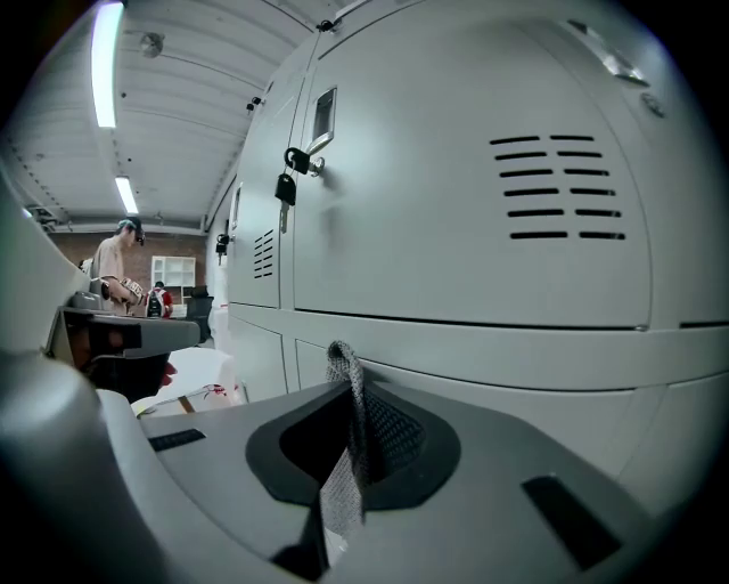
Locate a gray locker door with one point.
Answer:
column 478, row 229
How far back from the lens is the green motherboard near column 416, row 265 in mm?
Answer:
Can't see any green motherboard
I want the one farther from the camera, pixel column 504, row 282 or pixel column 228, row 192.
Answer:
Pixel column 228, row 192
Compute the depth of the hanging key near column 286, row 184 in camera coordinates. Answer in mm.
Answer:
120 mm
